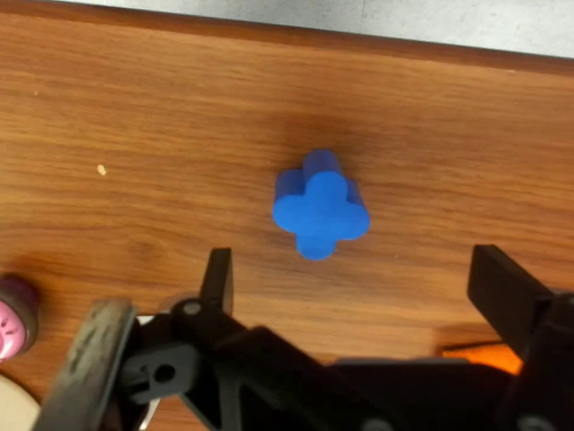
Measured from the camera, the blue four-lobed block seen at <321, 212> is 20 centimetres away.
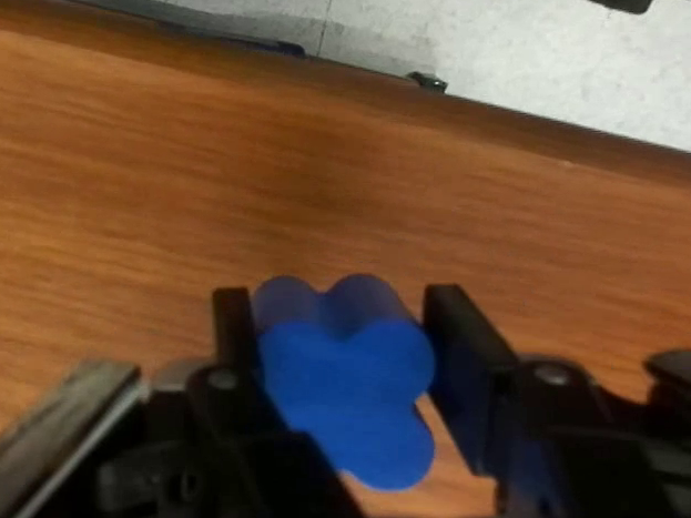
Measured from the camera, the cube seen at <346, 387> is 16 centimetres away.
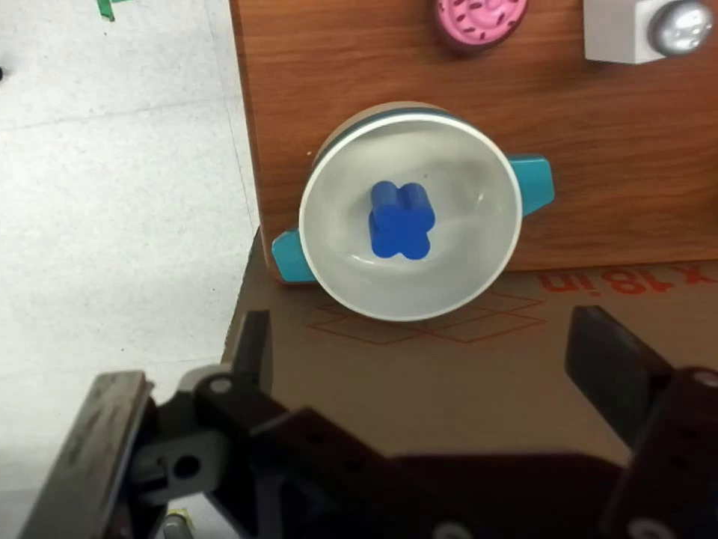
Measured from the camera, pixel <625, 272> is 40 centimetres away.
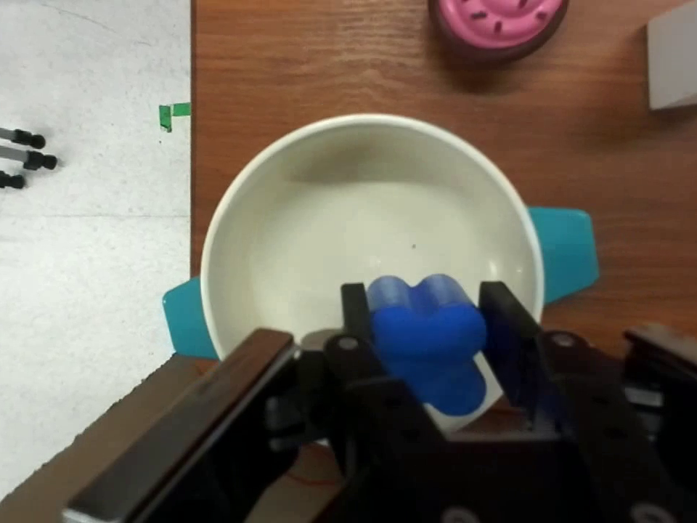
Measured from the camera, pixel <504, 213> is 19 centimetres away.
